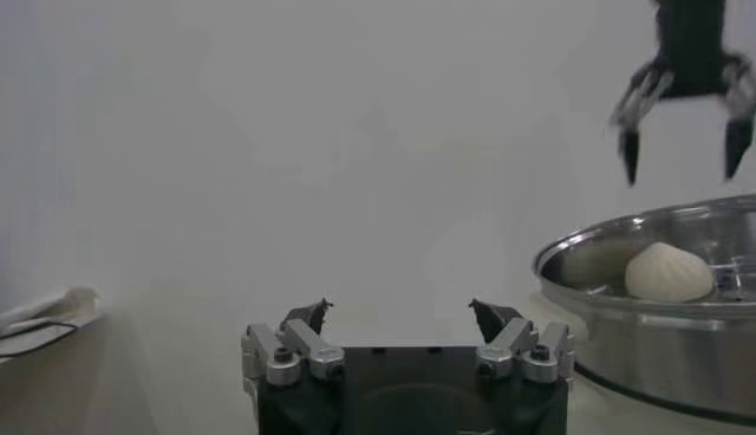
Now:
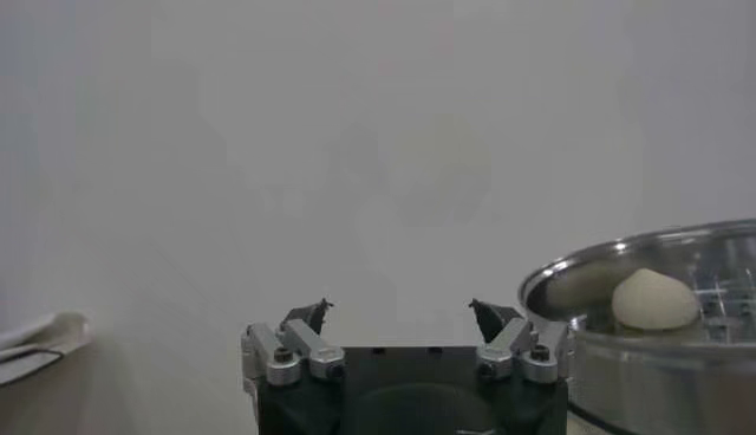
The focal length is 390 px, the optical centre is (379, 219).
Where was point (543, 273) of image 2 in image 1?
[559, 246]
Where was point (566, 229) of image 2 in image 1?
[577, 208]
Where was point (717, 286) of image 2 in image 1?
[734, 261]
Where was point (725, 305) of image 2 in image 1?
[741, 279]
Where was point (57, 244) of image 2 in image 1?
[67, 218]
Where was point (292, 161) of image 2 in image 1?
[302, 136]
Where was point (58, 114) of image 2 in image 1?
[66, 87]
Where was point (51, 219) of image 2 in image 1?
[61, 193]
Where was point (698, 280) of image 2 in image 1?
[716, 256]
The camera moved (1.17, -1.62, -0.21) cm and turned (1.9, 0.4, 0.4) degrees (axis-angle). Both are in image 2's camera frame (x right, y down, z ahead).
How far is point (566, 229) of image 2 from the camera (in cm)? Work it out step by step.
In image 1: (577, 208)
Lens distortion: small
Without the rotation = (577, 208) rotated by (-1.9, -0.4, -0.4) degrees = (573, 220)
Shift in y = 220 - 229 = -9 px, too small to triangulate
Depth by eye ≈ 62.9 cm
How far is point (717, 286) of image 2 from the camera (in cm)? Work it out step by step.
In image 1: (734, 261)
Lens distortion: small
Without the rotation = (734, 261) rotated by (-1.9, -0.4, -0.4) degrees = (731, 271)
Shift in y = 271 - 286 = -15 px
Pixels from centre = 271 - 219 = 52 px
Depth = (focal length * move down - pixels from centre * move ahead) / shift = (390 * (-1.62) - 52 * (-0.21)) / (-15) = (-631.8 - (-10.92)) / (-15) = -620.88 / (-15) = 41.4 cm
